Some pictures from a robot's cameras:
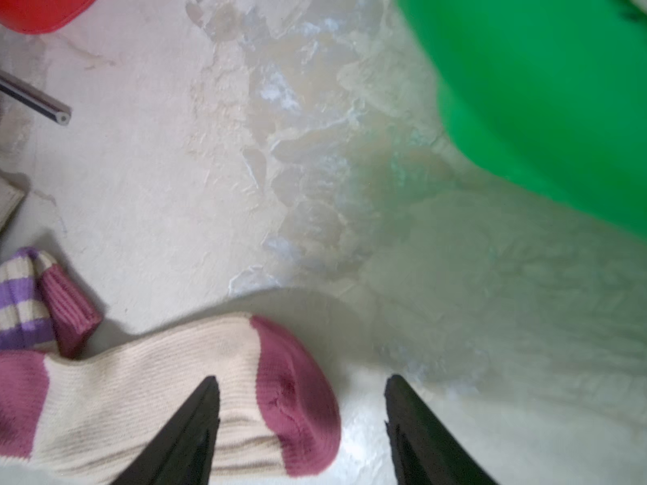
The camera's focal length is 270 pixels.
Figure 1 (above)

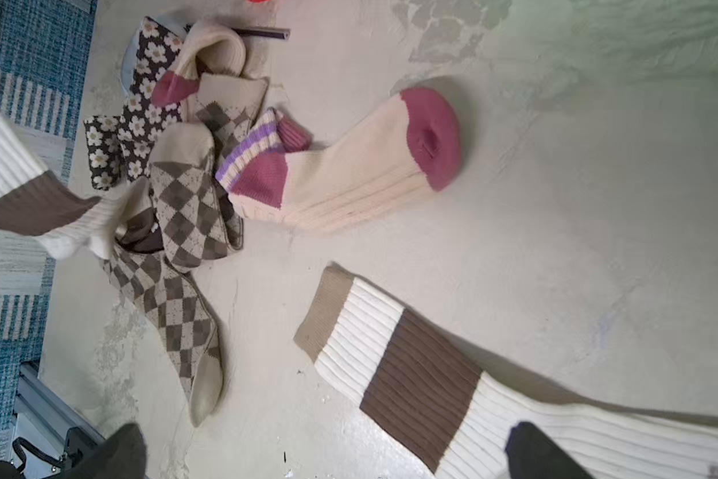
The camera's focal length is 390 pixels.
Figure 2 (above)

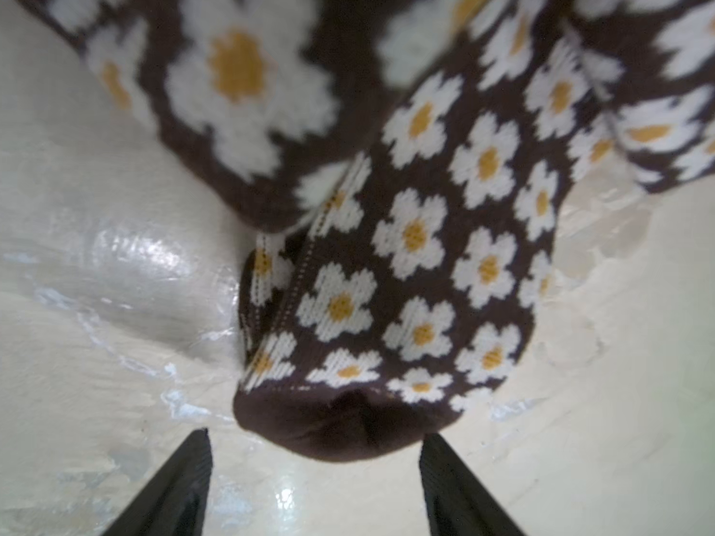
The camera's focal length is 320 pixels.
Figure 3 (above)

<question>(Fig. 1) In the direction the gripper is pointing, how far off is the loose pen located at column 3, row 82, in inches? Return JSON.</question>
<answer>{"value_in": 4.6}</answer>
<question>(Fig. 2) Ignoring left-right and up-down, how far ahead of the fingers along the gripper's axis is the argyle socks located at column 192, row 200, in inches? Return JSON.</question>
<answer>{"value_in": 11.2}</answer>
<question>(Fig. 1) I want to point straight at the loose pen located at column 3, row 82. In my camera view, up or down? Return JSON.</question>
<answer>{"value": "up"}</answer>
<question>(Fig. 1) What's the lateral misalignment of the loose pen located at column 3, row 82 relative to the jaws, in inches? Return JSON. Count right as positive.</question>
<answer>{"right_in": -7.0}</answer>
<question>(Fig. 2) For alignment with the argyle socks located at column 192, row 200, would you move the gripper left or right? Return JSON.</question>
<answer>{"value": "left"}</answer>
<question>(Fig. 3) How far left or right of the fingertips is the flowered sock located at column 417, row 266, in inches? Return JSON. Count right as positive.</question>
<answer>{"right_in": 0.9}</answer>
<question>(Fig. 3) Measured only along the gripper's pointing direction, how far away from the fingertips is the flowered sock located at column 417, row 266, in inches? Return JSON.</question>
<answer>{"value_in": 0.5}</answer>
